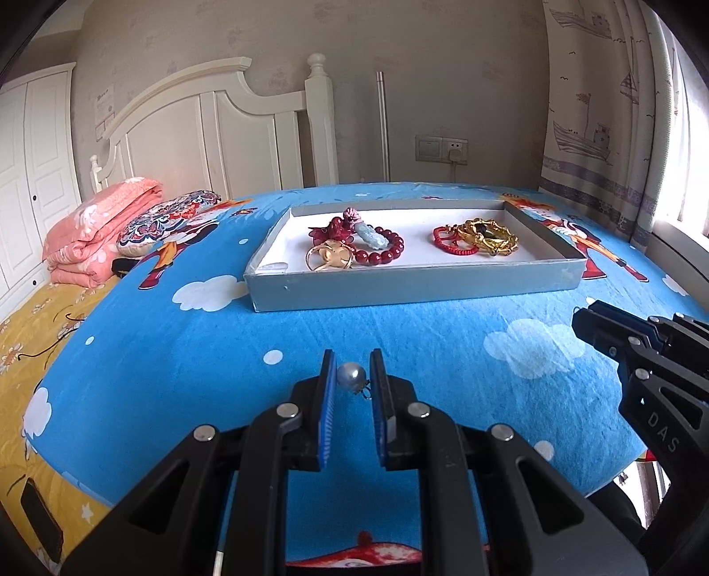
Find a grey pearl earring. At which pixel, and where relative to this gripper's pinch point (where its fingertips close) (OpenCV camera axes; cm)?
(350, 376), offset (-0.1, 0.4, -1.1)

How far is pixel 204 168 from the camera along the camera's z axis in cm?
89.5

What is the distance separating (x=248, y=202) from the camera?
1.539 ft

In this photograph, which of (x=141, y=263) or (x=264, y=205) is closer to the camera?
(x=141, y=263)

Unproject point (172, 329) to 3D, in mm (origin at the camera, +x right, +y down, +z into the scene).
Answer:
(-149, 31, 187)

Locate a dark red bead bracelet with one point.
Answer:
(386, 258)

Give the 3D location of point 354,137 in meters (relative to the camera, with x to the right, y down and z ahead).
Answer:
(0.004, -0.512, 0.804)

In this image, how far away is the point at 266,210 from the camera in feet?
1.428

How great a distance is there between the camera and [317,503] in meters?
0.089

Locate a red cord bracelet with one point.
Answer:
(449, 239)

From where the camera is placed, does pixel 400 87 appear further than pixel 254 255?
Yes

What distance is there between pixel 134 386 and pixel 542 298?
12.63 inches

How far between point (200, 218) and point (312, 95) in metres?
0.564

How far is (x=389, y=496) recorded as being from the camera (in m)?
0.090

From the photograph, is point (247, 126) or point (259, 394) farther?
point (247, 126)

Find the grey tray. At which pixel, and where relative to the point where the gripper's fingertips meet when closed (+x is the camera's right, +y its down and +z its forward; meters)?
[398,288], offset (0.032, -0.037, 0.059)

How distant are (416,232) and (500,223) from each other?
0.424ft

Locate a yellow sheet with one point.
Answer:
(27, 337)

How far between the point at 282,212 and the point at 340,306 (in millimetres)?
285

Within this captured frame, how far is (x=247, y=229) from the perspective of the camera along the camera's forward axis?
1.200ft

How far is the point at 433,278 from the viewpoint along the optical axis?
0.185 metres

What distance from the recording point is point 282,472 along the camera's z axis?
0.058m

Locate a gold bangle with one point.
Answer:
(488,235)
